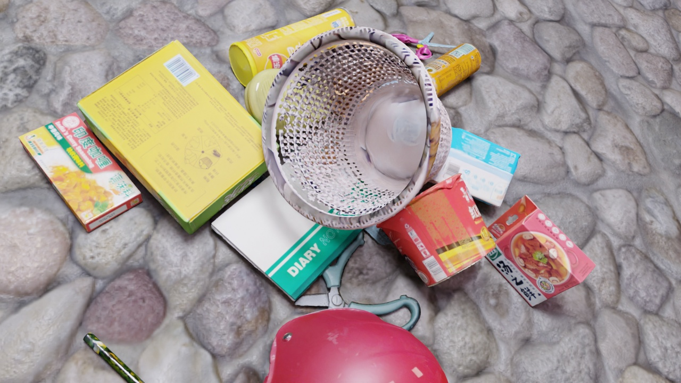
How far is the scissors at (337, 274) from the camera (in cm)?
65.2
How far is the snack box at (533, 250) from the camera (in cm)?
68.3
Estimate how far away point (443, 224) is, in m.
0.606
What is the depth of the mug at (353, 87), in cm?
78.8
